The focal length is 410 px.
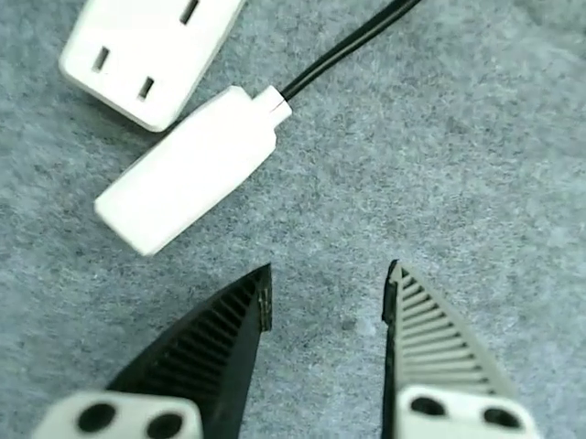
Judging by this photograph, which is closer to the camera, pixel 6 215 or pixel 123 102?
pixel 123 102

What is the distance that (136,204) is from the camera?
0.105 m

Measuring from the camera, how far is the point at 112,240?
0.146 meters

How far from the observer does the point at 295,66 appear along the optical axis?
0.120 meters

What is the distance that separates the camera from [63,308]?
0.523 ft

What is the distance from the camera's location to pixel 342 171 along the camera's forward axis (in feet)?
0.443

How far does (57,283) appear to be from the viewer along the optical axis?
0.154 meters

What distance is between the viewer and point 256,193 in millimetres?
138

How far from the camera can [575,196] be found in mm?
141

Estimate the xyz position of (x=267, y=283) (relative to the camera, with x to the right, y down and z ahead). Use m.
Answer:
(-0.008, 0.019, 0.126)

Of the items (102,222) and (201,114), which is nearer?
(201,114)

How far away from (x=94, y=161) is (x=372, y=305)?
0.111m

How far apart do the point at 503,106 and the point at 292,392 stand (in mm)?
141

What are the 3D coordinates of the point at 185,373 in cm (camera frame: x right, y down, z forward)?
(-2.3, 3.2, 8.8)

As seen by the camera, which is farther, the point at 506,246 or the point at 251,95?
the point at 506,246

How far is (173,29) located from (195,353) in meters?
0.075

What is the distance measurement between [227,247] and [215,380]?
0.066m

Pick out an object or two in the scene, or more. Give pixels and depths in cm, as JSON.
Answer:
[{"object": "slotted socket", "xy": [146, 46], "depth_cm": 9.8}]
